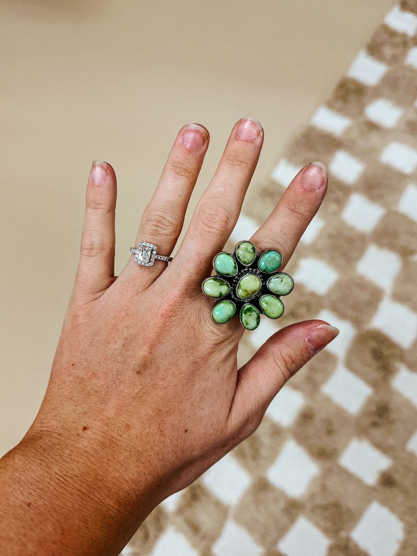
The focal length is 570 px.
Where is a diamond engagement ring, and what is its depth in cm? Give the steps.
Pixel: (147, 254)
Opposite edges: (130, 250), (171, 260)
Span in pixels = sqrt((171 - 130)^2 + (260 - 250)^2) = 42 px
Real span: about 2.0 cm
Depth = focal length * real span / span in pixels = 570 * 2.0 / 42 = 27.1 cm
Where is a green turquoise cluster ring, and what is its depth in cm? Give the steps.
Pixel: (247, 285)
Opposite edges: (209, 297), (284, 272)
Span in pixels = sqrt((284 - 209)^2 + (297 - 272)^2) = 79 px
Real span: about 3.4 cm
Depth = focal length * real span / span in pixels = 570 * 3.4 / 79 = 24.5 cm
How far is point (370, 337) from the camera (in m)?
0.39
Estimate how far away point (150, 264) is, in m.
0.28
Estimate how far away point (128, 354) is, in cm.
26.2
